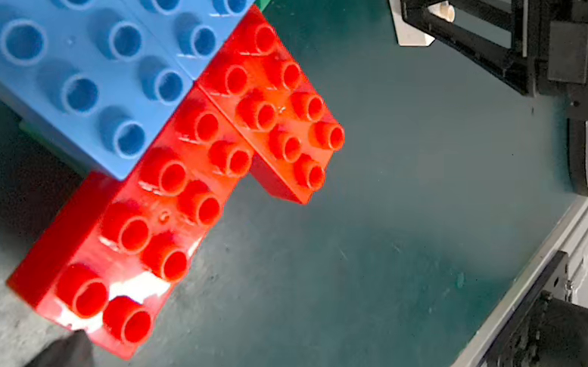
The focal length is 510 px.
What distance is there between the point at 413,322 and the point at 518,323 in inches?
7.16

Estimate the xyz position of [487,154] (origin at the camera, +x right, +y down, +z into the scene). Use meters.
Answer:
(0.153, -0.023, 0.389)

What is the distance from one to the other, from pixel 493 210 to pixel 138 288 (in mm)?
336

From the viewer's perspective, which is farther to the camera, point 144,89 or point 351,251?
point 351,251

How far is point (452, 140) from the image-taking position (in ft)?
1.125

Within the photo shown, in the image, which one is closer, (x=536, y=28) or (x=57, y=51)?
(x=57, y=51)

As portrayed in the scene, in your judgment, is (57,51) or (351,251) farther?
(351,251)

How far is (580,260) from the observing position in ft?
2.104

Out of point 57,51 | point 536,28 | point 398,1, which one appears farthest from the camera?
point 398,1

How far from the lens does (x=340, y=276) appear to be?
0.271m

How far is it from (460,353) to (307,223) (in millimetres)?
223

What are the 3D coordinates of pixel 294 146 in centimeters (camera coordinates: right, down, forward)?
(0.1, -1.3, 17.4)

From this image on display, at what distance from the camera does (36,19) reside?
111mm

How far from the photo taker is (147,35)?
128 millimetres

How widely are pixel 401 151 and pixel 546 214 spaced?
301 millimetres

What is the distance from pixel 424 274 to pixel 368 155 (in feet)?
0.348

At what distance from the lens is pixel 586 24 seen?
18.7 cm

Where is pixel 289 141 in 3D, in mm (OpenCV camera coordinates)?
(-1, -14, 172)

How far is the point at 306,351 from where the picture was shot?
260 mm

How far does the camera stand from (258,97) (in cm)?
15.6

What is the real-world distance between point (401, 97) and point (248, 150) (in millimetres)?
156

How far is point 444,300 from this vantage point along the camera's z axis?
36.6cm

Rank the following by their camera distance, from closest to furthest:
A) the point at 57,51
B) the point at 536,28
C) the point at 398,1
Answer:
1. the point at 57,51
2. the point at 536,28
3. the point at 398,1
